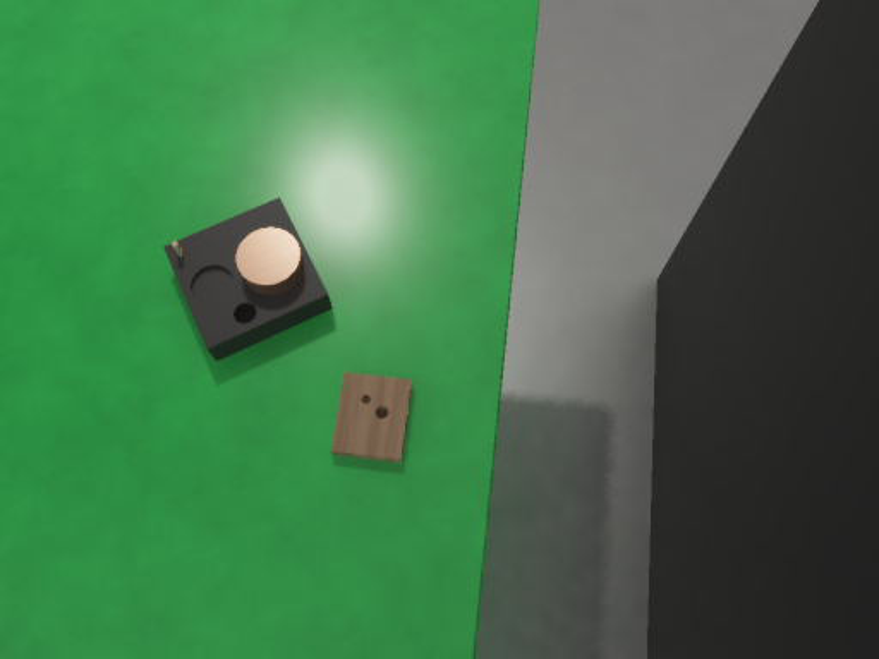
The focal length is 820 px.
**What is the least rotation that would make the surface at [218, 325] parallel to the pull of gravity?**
About 90 degrees

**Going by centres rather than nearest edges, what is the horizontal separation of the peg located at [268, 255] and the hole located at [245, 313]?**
About 4.8 cm

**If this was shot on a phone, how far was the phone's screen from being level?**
About 22 degrees

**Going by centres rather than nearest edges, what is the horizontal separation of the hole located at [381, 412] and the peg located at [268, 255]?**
About 15.6 cm

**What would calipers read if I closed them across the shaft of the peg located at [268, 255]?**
About 5.3 cm

